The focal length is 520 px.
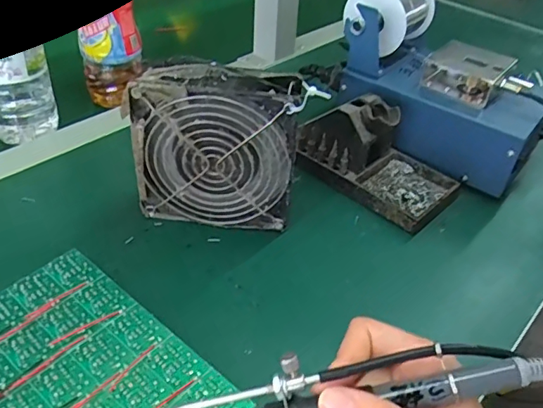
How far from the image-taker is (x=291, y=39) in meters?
0.66

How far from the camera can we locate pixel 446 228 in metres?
0.44

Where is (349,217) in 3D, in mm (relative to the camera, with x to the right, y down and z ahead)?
(66, 12, 435)

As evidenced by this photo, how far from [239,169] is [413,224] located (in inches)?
5.97

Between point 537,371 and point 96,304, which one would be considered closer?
point 537,371

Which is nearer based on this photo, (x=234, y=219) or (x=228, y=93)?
(x=228, y=93)

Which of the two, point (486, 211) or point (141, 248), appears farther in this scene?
point (486, 211)

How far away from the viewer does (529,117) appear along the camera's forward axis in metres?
0.45

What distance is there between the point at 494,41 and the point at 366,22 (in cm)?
47.5

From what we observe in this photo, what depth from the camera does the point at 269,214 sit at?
16.18 inches

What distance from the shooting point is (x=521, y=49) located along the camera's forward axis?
799 mm

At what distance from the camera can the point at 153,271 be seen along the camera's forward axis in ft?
1.24

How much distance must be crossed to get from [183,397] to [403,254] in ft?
0.69

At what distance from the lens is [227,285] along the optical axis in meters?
0.37

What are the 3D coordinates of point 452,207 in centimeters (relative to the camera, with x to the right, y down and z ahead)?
(15.9, 0.3, 45.3)

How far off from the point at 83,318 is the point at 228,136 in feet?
0.51

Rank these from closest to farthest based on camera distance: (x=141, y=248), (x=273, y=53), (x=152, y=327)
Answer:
(x=152, y=327) → (x=141, y=248) → (x=273, y=53)

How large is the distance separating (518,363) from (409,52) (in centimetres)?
38.0

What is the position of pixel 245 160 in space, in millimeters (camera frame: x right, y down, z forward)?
(-19, -32, 378)

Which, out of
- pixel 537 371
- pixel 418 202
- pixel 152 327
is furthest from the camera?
pixel 418 202

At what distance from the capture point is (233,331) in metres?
0.34

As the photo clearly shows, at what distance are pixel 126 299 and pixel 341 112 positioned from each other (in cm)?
23.4

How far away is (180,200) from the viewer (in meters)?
0.41
